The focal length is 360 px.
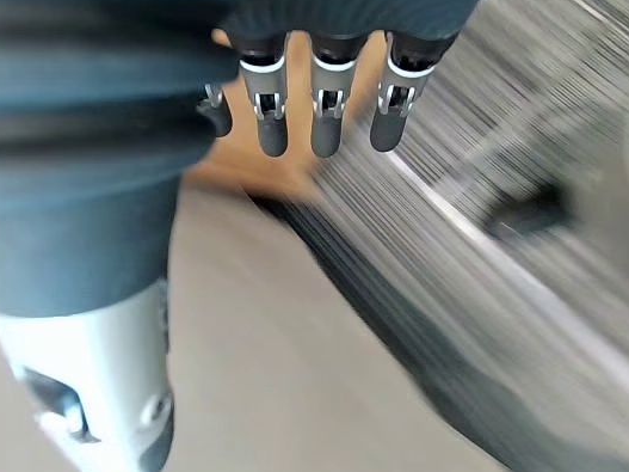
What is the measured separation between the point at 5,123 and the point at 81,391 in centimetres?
4.9

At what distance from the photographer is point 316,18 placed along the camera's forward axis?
0.068 metres

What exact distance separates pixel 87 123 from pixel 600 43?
2.407ft

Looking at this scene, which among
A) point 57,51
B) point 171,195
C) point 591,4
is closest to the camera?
point 57,51

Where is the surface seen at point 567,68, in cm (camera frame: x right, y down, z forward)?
(38.9, -25.8, 56.7)

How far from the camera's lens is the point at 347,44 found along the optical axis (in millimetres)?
123

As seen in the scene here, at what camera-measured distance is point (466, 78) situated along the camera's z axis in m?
0.637

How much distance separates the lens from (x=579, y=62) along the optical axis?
560 mm

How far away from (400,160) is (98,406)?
0.718m

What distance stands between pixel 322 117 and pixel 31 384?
0.149m

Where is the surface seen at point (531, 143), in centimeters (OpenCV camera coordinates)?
(35.2, -14.9, 59.8)

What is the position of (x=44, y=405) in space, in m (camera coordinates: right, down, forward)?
(-0.051, 0.032, 0.066)

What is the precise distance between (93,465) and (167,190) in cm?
6.2

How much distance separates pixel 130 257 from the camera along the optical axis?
0.062 metres

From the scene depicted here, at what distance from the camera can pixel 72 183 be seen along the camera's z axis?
0.162 ft

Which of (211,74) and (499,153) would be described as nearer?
(211,74)

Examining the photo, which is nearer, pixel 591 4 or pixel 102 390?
pixel 102 390

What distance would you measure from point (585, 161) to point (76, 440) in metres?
0.695

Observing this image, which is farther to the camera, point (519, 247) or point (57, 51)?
point (519, 247)

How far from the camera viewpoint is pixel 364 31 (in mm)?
73

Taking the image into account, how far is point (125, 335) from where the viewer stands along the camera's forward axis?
0.221 feet

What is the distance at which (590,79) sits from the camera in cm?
55.7

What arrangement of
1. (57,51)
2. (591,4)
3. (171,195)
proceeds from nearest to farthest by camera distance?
(57,51) < (171,195) < (591,4)
